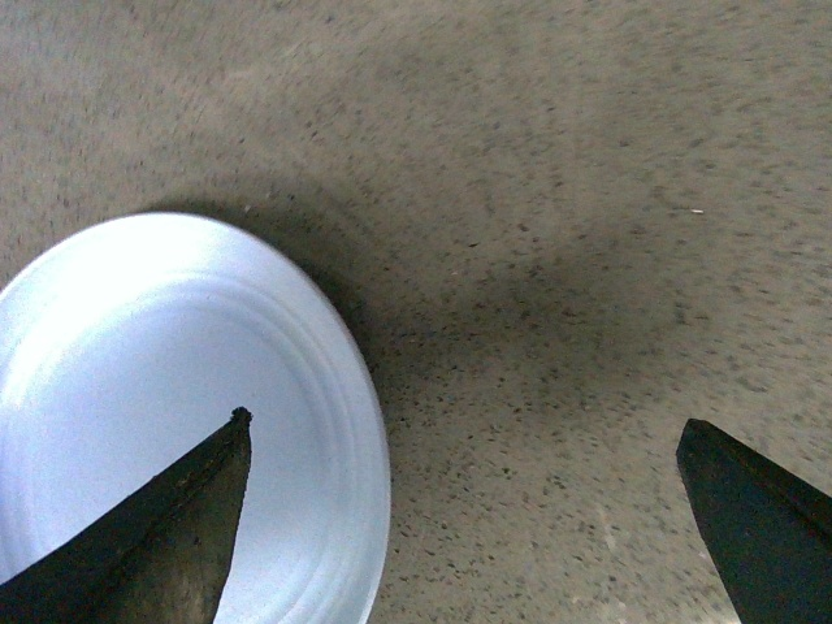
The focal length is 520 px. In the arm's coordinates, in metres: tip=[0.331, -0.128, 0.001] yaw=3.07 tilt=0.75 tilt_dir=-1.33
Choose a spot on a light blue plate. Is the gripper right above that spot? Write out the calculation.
Light blue plate: at (157, 390)
Where the gripper would land: (506, 426)
Gap right in the picture ≈ -0.149 m
Gap up in the picture ≈ 0.011 m
Picture right, in the arm's axes = (cos(yaw), sin(yaw)) = (cos(3.07), sin(3.07)) = (-0.997, 0.072)
Picture up, in the arm's axes = (-sin(yaw), cos(yaw)) = (-0.072, -0.997)
Move = gap right × picture right + gap up × picture up = -0.149 × (-0.997, 0.072) + 0.011 × (-0.072, -0.997) = (0.148, -0.022) m
Goal = tip + move = (0.331, -0.128) + (0.148, -0.022) = (0.479, -0.150) m
Length of the move = √(0.148² + (-0.022)²) = 0.150 m
Lined up (within 0.02 m)? 0.150 ≥ 0.02, so no
